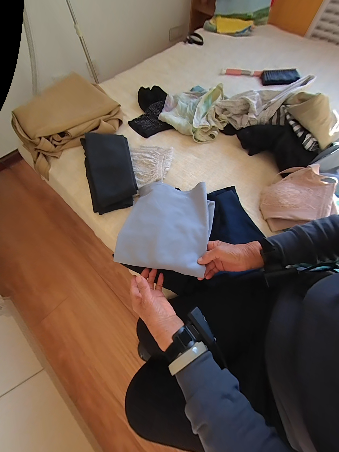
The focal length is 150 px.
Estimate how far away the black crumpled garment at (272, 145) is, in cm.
63.2
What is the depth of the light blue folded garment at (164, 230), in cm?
45.9
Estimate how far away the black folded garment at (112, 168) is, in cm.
56.2
